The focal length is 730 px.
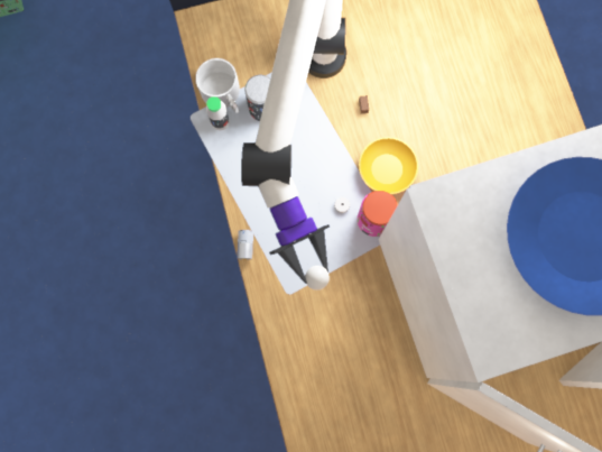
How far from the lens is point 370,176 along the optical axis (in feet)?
5.274

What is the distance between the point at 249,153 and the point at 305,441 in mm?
634

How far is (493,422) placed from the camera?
1496 millimetres

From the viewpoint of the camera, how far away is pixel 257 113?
62.60 inches

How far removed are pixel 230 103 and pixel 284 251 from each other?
503mm

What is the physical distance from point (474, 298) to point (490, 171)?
0.202m

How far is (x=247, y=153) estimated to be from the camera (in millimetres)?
1247

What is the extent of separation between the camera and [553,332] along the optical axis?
109.1 cm

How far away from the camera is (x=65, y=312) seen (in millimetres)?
2498

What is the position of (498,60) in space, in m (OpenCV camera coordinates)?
(0.453, -0.382, 1.666)

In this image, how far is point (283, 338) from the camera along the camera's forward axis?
61.08 inches

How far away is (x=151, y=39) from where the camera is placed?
2.685 metres

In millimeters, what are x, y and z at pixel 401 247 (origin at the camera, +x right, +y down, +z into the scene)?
(185, 39, 1339)

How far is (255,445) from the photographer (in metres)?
2.411

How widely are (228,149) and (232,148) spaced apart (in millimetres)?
10

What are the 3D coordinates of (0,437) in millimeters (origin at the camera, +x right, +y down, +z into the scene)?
(-997, 702, 2421)
